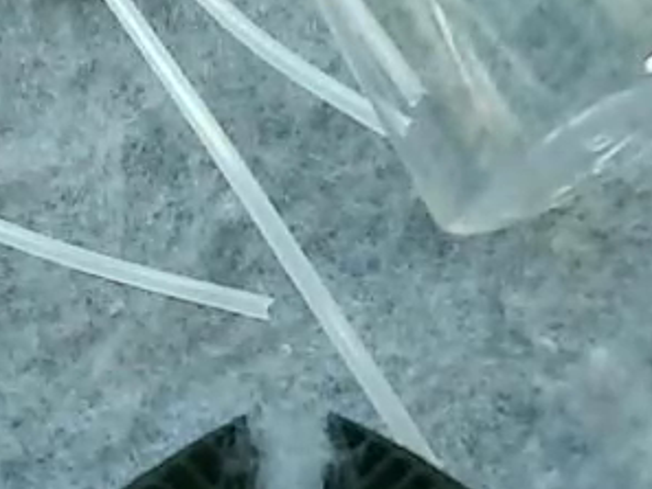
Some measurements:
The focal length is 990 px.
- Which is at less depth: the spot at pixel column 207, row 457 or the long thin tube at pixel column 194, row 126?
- the spot at pixel column 207, row 457
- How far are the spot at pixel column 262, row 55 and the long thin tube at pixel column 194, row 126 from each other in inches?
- approx. 0.5 inches
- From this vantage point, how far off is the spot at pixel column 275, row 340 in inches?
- approx. 5.4 inches
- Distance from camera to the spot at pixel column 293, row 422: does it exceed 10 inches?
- nope
